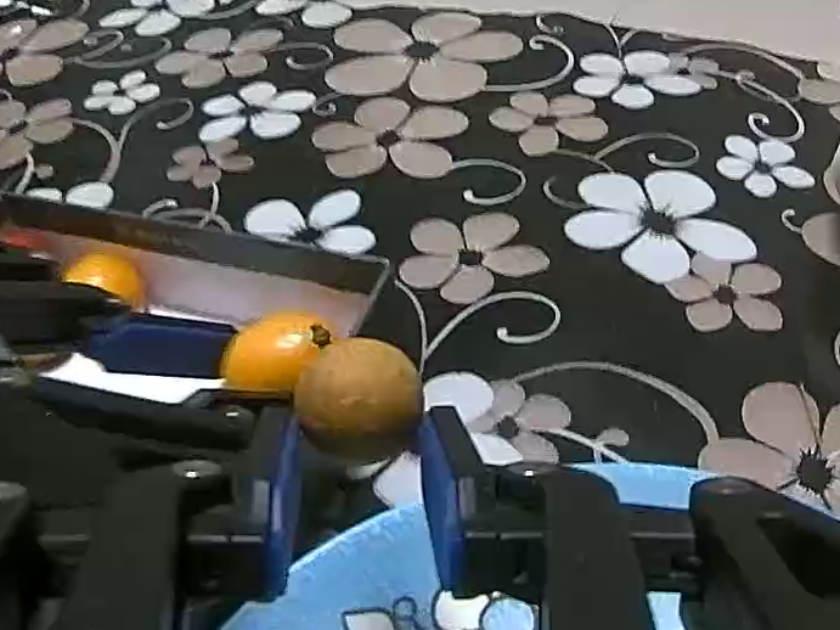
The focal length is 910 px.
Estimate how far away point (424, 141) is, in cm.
41.5
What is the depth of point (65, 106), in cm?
48.9
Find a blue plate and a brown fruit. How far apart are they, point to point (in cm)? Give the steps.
Blue plate: at (361, 607), depth ~ 21.1 cm
Brown fruit: at (361, 404), depth ~ 14.4 cm
Difference across the image ~ 6.8 cm
Depth difference = 21.1 - 14.4 = 6.7 cm
Total distance = sqrt(difference across the image**2 + depth difference**2) = sqrt(6.8**2 + 6.7**2) = 9.5 cm
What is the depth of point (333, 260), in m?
0.29
